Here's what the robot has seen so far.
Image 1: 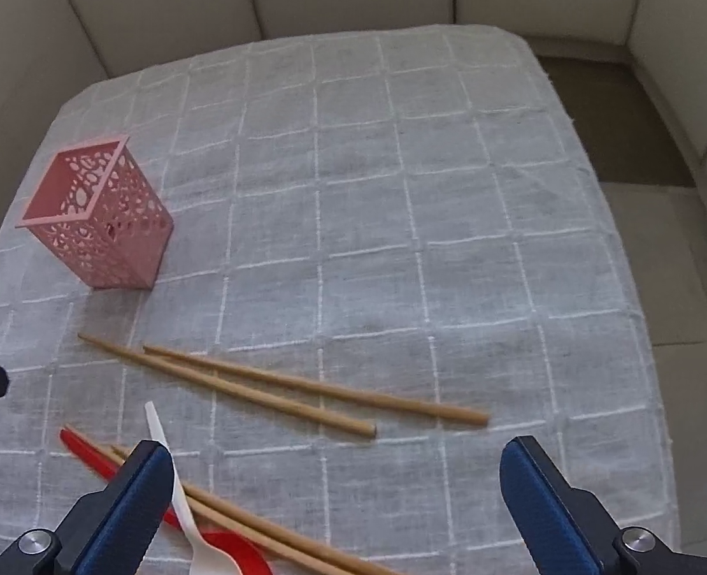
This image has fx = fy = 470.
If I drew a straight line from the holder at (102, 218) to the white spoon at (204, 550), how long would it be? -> about 0.222 m
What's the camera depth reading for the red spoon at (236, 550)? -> about 0.242 m
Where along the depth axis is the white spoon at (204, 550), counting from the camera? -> about 0.244 m
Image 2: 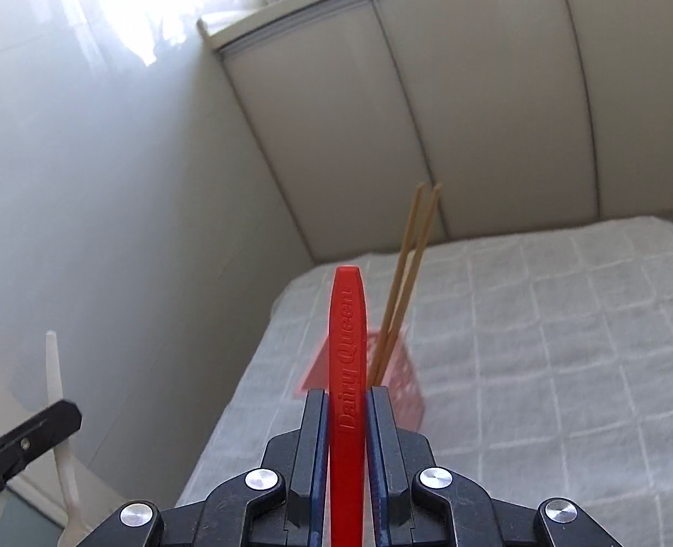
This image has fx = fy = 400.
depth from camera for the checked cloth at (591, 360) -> about 0.330 m
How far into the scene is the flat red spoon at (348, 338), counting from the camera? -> about 0.102 m
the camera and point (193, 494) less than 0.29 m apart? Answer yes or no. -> no
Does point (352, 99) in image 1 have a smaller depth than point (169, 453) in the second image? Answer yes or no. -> yes
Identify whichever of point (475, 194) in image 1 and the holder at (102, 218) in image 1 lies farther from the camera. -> point (475, 194) in image 1
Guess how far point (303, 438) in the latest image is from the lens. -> about 0.078 m
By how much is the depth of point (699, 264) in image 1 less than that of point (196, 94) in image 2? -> 0.105 m
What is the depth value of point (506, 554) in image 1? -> about 0.233 m
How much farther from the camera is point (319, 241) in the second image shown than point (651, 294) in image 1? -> 0.441 m
